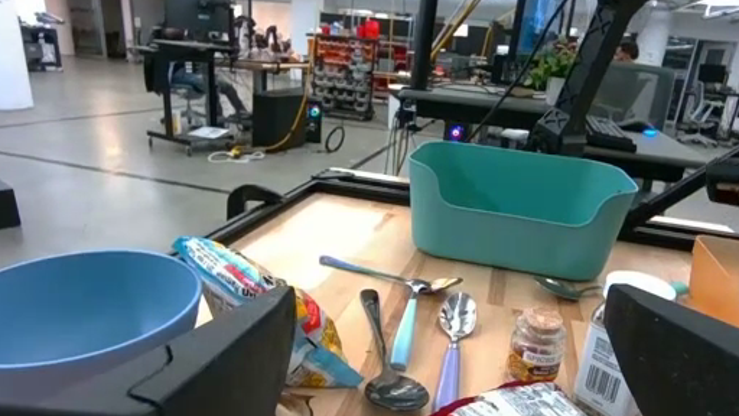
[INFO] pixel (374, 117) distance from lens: 216 inches
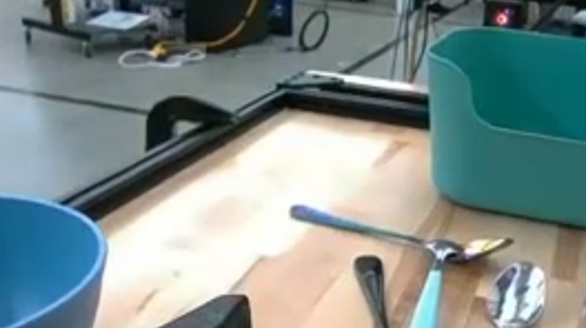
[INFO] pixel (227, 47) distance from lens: 189 inches
